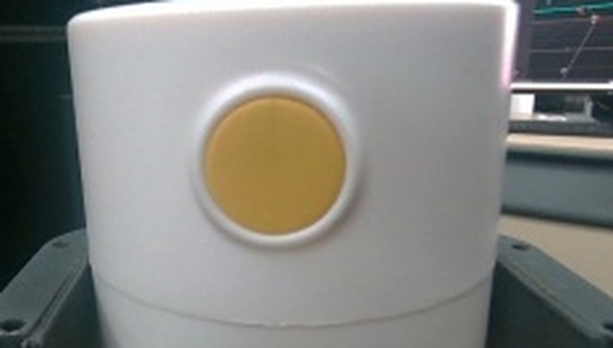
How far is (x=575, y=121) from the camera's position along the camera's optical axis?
170.9 centimetres

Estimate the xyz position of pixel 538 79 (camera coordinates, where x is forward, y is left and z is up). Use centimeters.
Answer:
(178.2, -66.3, 26.8)

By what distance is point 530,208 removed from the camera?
5.002ft

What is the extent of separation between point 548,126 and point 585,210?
299 millimetres

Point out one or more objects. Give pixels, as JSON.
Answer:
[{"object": "tall white cap", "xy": [286, 257]}]

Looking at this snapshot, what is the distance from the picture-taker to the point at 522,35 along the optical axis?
1777 mm

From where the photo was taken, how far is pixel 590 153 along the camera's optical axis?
4.717ft

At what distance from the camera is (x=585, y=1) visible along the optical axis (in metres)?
1.690

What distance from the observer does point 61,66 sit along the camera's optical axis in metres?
1.386

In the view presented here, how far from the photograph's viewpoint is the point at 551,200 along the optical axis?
4.912 ft

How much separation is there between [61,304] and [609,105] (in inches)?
74.66

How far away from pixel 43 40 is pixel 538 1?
1.344 metres

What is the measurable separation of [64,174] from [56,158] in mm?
49

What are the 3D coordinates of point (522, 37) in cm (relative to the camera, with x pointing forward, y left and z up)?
(178.0, -61.4, 38.8)

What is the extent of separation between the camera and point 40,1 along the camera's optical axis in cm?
132.7
